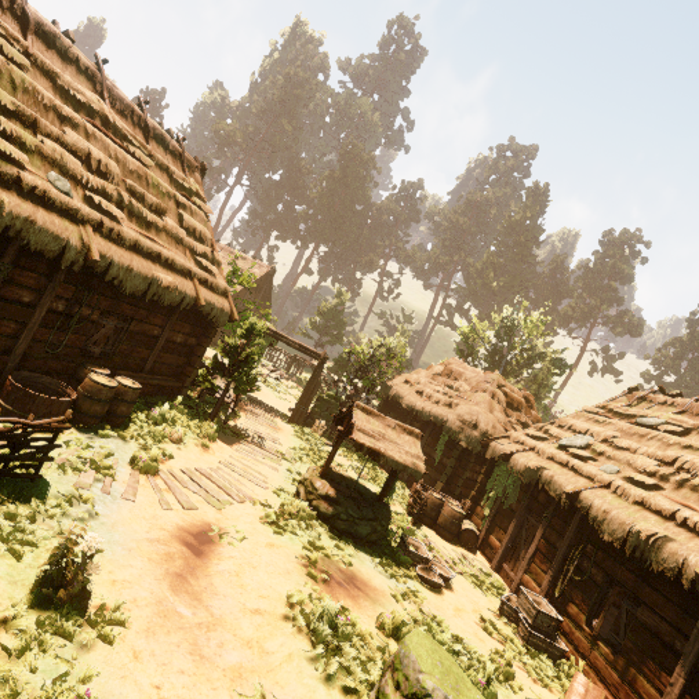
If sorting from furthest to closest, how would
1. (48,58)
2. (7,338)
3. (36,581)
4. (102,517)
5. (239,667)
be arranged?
(48,58) → (7,338) → (102,517) → (239,667) → (36,581)

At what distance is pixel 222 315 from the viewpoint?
14680 mm

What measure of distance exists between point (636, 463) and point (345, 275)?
5703cm

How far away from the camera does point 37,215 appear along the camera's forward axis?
8.12 meters

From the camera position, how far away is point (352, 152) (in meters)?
59.4

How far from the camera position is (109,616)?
5.19m

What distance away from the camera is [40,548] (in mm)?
5712

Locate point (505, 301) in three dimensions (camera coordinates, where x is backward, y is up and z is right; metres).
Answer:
(-62.78, 6.96, 21.87)

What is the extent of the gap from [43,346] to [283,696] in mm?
8611

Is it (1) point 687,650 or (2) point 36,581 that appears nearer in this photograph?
(2) point 36,581

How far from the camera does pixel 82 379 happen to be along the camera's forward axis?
982 cm

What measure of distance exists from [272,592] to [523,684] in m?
5.05

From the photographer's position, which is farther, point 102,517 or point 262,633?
point 102,517

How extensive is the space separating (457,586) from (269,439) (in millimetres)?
7760

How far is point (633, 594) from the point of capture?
9722 mm

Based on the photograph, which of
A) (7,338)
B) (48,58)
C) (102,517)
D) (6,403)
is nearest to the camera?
(102,517)

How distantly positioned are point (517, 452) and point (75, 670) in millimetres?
14251

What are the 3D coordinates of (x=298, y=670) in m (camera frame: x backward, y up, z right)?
(-5.85, -4.11, -0.67)

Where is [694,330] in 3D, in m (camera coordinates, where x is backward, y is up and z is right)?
(-54.27, 2.47, 41.20)

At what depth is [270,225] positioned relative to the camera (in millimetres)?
61839

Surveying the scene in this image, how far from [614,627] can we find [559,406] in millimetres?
76699

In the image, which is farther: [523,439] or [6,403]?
[523,439]

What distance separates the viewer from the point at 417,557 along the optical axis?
36.7ft
